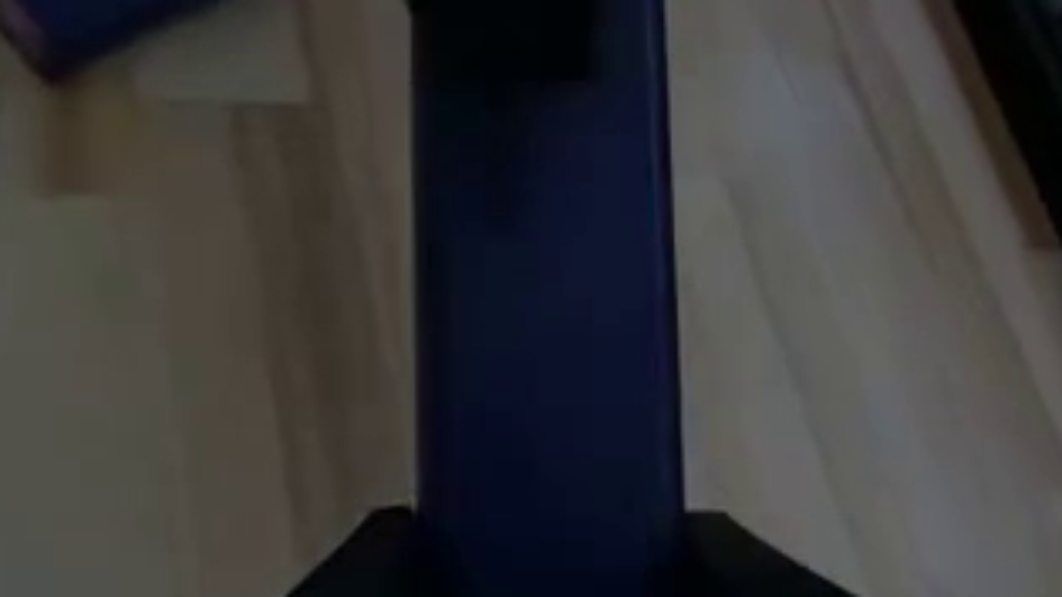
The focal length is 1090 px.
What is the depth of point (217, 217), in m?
0.245
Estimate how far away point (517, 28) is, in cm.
8.4
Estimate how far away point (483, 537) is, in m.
0.096
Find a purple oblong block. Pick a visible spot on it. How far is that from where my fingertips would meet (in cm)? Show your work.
Where the fingertips would meet: pixel (544, 559), depth ~ 10.9 cm
Purple oblong block: pixel (547, 285), depth ~ 9.9 cm
Forward = object depth - fingertip depth = 9.9 - 10.9 = -1.0 cm
Right of the fingertips ~ -0.1 cm
Down from the fingertips ~ -2.6 cm
Distance = sqrt(forward**2 + right**2 + down**2) = sqrt((-1.0)**2 + (-0.1)**2 + (-2.6)**2) = 2.8 cm
